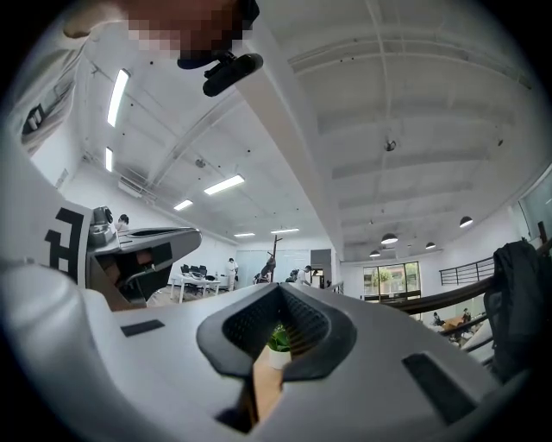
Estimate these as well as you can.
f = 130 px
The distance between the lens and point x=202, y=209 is 18 feet.
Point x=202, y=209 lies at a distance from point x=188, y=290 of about 11 feet.
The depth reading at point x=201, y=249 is 18 feet.
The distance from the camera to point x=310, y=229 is 19 feet.
